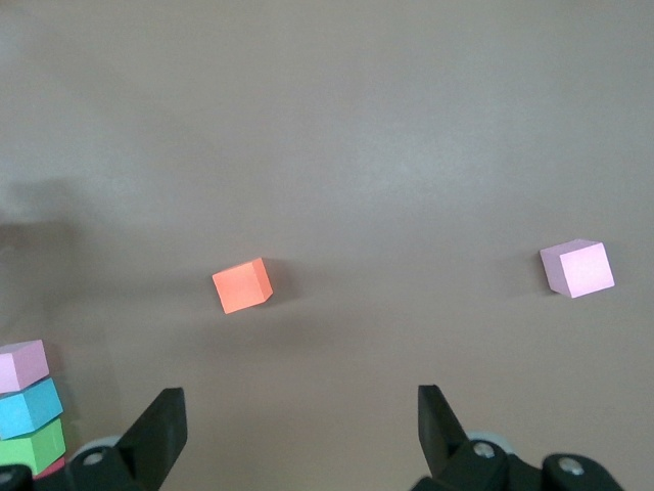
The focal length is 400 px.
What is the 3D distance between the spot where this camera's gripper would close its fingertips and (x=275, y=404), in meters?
0.516

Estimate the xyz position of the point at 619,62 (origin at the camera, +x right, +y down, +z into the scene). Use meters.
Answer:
(0.408, -0.259, 0.552)

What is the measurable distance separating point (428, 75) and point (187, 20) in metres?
0.367

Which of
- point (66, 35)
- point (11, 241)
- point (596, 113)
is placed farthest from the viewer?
point (11, 241)

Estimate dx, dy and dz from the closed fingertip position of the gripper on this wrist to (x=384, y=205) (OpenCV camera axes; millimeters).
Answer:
(93, -123, 429)

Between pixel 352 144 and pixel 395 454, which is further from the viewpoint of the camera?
pixel 395 454

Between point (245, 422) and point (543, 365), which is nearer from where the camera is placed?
point (543, 365)

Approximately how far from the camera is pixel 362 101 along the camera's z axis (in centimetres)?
58.0

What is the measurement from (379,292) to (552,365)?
288 millimetres

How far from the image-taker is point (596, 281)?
526mm

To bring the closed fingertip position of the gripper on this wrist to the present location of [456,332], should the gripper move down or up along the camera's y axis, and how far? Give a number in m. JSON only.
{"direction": "down", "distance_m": 0.072}

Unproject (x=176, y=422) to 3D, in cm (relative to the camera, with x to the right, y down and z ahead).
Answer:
(-5.5, 6.3, 14.1)

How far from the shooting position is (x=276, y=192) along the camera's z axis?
0.602 m

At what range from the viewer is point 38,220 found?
0.631 meters

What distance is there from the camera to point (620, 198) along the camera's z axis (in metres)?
0.570

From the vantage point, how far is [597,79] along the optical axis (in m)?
0.556

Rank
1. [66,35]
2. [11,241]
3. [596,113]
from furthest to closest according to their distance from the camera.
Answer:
[11,241], [66,35], [596,113]

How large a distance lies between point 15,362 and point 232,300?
35.6 centimetres

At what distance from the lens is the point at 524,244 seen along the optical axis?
1.922 feet

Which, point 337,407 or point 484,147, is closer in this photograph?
point 484,147

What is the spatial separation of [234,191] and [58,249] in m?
0.306

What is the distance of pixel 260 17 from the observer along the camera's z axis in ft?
1.896

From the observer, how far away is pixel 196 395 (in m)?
0.643

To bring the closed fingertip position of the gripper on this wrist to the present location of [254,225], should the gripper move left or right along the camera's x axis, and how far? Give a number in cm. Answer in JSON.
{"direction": "left", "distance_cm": 10.4}

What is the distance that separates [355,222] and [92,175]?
0.419m

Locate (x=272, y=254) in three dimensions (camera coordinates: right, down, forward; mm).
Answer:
(-88, 11, 612)

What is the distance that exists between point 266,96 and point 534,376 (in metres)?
0.591
